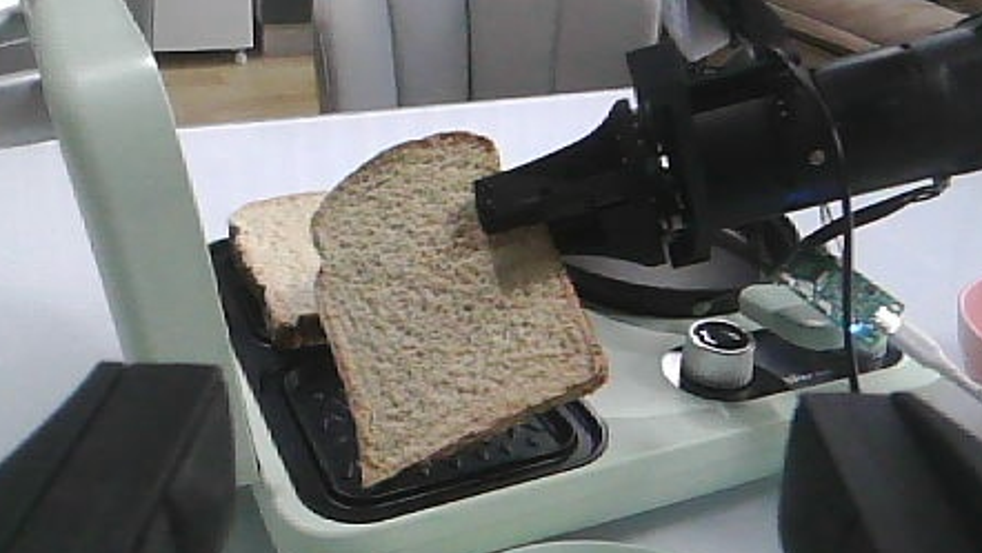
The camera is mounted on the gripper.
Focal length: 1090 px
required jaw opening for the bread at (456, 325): 9.8 cm.
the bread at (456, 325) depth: 43.8 cm.
